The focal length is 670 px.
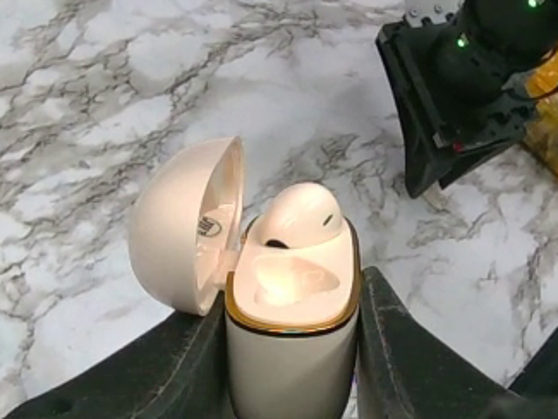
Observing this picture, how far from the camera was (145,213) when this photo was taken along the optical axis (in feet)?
0.36

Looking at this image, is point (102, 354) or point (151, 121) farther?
point (151, 121)

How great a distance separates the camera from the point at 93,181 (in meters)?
0.41

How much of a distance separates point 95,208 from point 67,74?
0.11 metres

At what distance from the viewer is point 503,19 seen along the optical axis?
1.160ft

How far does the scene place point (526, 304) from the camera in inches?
19.05

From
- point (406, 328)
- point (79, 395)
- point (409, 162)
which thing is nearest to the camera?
point (79, 395)

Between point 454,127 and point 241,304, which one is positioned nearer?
point 241,304

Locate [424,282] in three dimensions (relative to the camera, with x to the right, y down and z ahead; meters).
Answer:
(0.102, 0.051, 0.463)

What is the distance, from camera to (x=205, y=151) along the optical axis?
120mm

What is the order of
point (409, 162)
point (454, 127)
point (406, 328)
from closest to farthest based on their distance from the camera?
point (406, 328), point (454, 127), point (409, 162)

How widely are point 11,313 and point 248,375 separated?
0.28 meters

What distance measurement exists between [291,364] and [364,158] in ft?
1.35

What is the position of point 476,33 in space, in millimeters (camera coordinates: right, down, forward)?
(113, -101, 376)

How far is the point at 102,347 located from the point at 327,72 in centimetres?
29.5

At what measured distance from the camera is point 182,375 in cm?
8.9

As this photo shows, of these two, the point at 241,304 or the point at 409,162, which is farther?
the point at 409,162

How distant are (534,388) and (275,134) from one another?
0.25 metres

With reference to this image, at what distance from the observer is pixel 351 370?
0.373ft

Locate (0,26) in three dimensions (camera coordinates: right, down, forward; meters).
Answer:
(-0.184, -0.122, 0.457)

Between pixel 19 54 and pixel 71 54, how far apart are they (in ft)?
0.11

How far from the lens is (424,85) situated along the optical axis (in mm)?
417

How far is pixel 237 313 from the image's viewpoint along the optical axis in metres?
0.11
